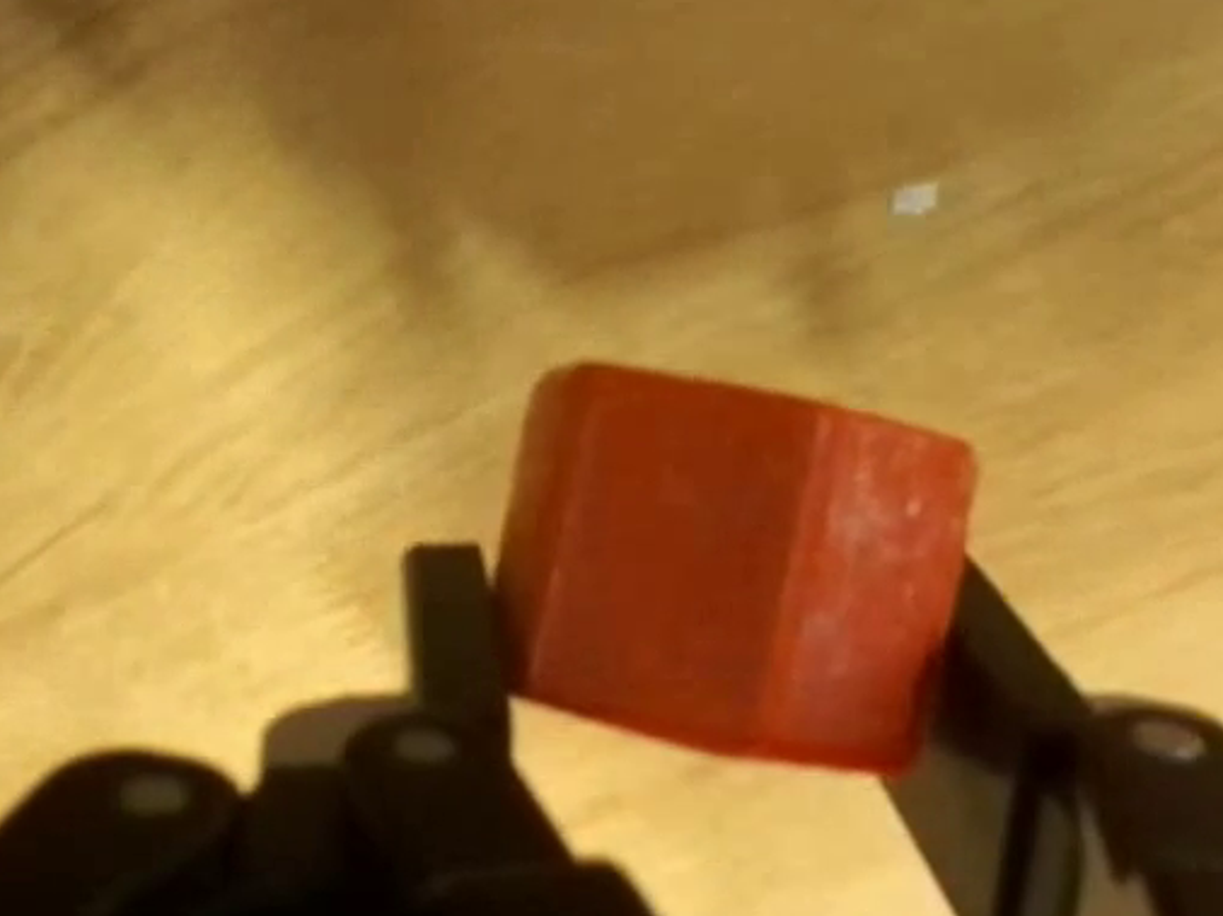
The red block located at (733, 532) has a width of 38 millimetres.
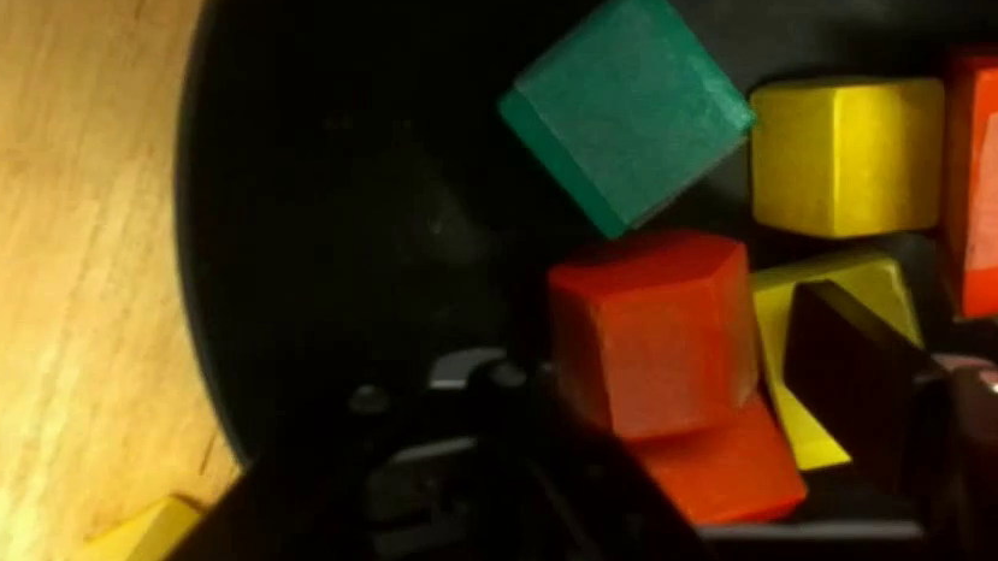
The green block located at (625, 107) has a width of 33 millimetres.
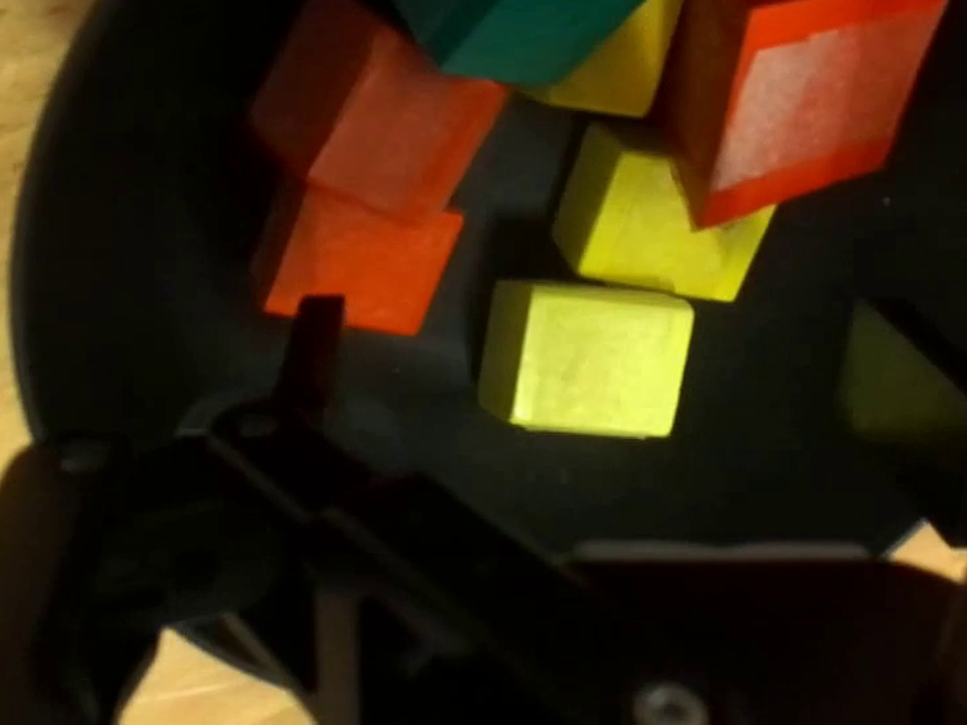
The yellow cube located at (585, 345) has a width of 40 millimetres.
